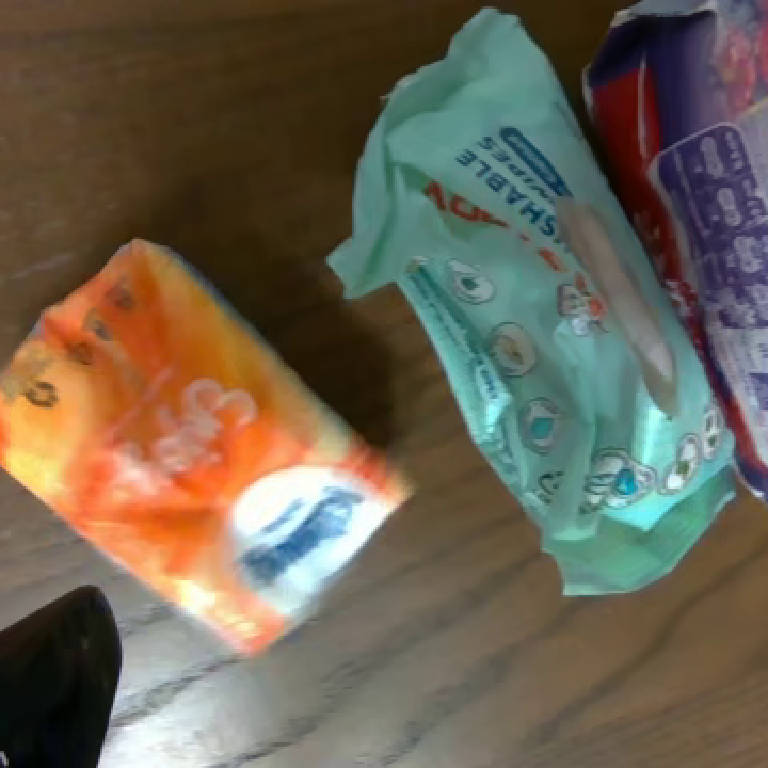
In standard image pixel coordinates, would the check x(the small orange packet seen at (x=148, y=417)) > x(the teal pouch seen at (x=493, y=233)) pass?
No
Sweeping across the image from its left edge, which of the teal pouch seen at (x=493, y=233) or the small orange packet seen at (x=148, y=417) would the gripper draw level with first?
The small orange packet
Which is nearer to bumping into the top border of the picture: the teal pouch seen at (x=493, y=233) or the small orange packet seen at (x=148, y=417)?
The teal pouch
